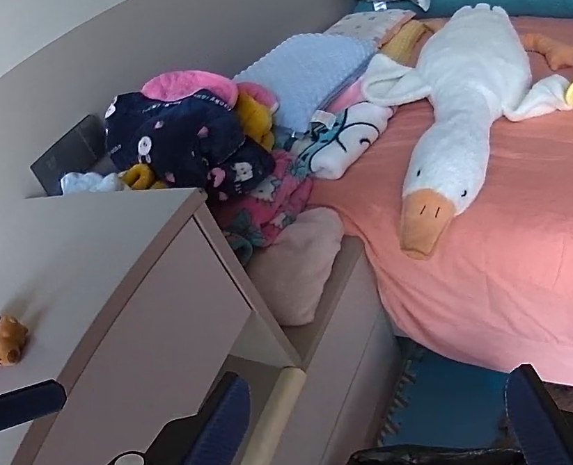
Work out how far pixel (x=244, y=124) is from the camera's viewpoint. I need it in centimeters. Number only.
73.0
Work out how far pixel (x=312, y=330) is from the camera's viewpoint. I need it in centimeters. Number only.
64.9
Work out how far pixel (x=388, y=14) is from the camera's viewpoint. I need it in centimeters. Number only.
139.7
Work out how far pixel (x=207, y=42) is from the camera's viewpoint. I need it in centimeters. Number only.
104.0
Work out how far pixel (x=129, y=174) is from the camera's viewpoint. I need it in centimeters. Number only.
65.2
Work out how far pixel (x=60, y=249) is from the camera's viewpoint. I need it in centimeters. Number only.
44.9
